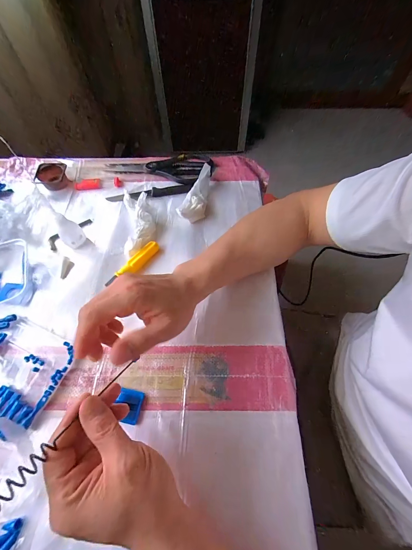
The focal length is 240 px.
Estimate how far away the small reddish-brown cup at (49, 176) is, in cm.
46.1
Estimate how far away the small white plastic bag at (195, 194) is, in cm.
42.9
